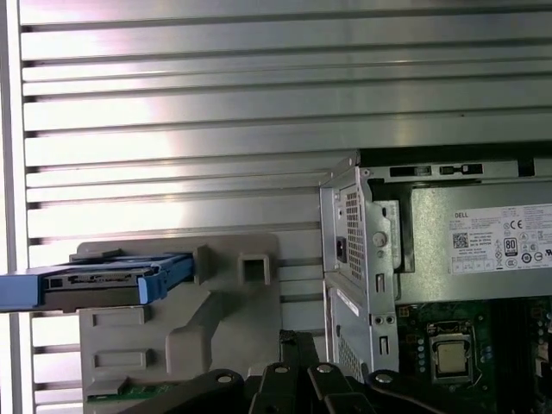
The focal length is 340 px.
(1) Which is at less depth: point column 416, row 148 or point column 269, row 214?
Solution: point column 416, row 148
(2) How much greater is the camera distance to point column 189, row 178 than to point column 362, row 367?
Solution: 15.6 cm
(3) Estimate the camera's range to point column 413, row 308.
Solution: 36.3 cm
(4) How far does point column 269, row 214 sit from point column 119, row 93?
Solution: 21.7 cm
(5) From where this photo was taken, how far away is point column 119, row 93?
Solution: 38.1 cm
